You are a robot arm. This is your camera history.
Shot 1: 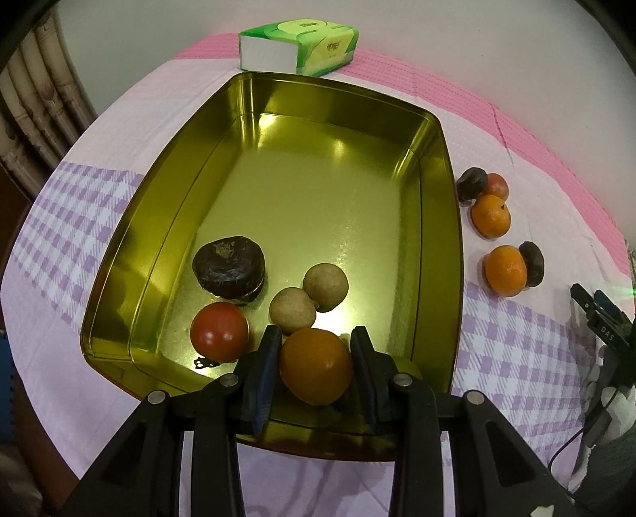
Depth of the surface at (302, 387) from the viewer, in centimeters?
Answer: Roughly 8.8 centimeters.
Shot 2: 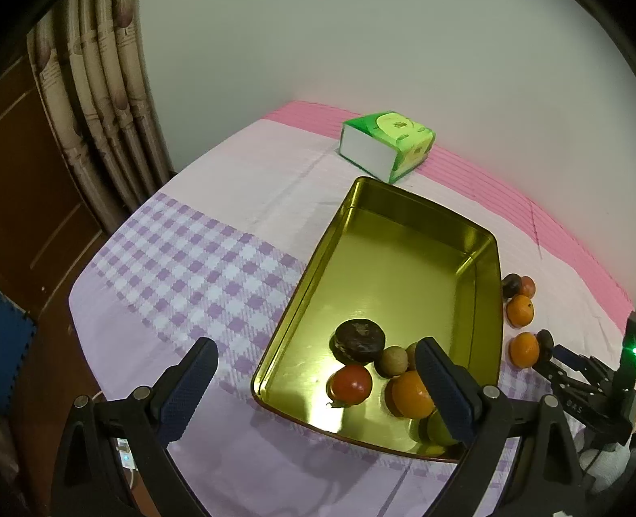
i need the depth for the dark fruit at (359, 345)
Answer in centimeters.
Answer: Roughly 17.1 centimeters.
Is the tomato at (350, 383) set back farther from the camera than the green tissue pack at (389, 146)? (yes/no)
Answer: No.
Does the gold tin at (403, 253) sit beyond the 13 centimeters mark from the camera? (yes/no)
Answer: Yes.
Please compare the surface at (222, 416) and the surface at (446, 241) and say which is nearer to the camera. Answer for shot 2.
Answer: The surface at (222, 416).
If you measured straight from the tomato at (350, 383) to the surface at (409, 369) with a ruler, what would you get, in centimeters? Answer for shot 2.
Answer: Roughly 5.6 centimeters.
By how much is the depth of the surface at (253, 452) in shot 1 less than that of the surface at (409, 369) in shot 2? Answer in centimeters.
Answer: 7.3 centimeters.
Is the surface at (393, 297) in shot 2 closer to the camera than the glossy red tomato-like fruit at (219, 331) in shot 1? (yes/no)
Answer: No.
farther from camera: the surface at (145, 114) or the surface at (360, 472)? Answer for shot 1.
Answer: The surface at (145, 114).
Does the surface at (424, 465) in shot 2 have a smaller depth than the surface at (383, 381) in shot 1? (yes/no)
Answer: No.
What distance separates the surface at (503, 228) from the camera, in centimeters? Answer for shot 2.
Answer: Roughly 31.5 centimeters.
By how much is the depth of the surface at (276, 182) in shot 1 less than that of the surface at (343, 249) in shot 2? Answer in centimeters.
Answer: 8.0 centimeters.
